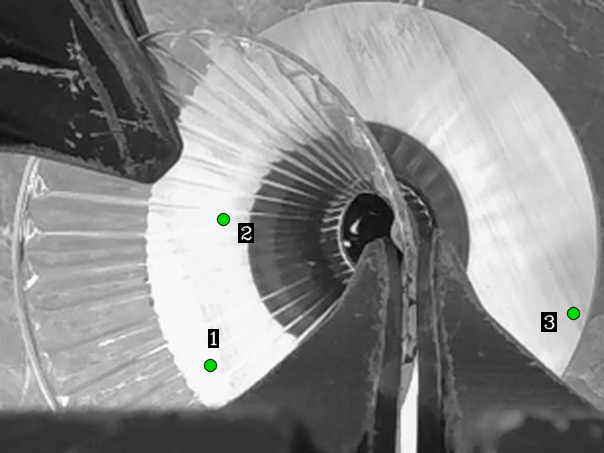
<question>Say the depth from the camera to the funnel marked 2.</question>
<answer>21.7 cm.</answer>
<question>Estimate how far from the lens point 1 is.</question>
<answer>21.5 cm.</answer>
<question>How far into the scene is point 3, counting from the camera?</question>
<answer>18.7 cm.</answer>
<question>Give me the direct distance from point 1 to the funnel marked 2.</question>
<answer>3.6 cm.</answer>
